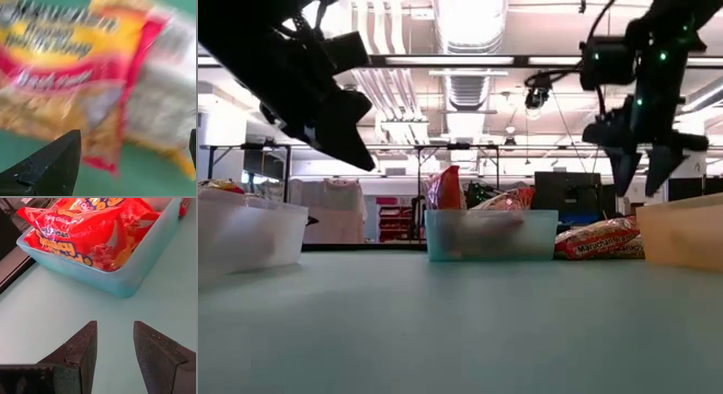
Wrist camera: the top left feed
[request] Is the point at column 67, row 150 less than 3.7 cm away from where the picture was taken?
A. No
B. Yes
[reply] A. No
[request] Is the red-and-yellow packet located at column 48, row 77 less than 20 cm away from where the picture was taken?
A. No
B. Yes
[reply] B. Yes
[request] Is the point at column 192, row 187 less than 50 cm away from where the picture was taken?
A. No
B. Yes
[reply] B. Yes
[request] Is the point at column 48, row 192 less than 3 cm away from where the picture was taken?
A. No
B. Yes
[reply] A. No
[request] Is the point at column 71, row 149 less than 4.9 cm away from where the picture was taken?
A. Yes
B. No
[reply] B. No
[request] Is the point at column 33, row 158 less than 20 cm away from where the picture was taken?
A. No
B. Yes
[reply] B. Yes
